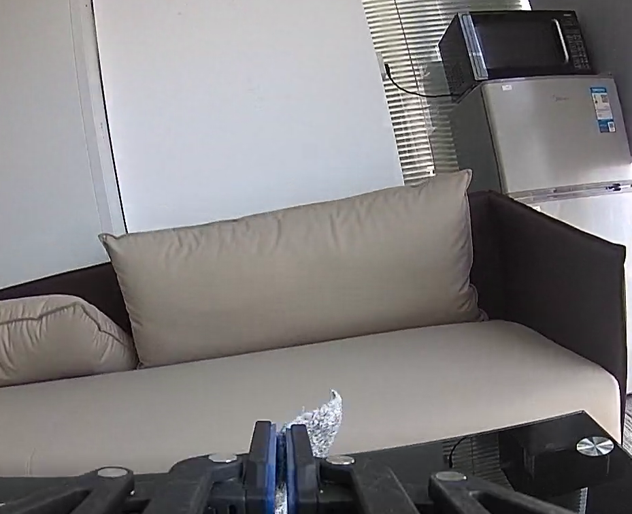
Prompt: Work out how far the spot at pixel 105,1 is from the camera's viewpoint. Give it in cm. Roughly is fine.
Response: Maybe 159 cm.

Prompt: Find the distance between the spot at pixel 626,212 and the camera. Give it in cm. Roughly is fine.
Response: 143 cm from the camera.

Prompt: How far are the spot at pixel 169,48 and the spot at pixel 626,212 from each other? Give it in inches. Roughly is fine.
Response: Roughly 63 in.

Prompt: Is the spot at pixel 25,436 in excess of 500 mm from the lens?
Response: yes

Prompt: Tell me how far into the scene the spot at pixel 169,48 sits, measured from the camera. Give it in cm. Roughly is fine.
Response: Depth: 159 cm.

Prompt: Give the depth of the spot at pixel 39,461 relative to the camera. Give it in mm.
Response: The camera is 695 mm from the spot at pixel 39,461.

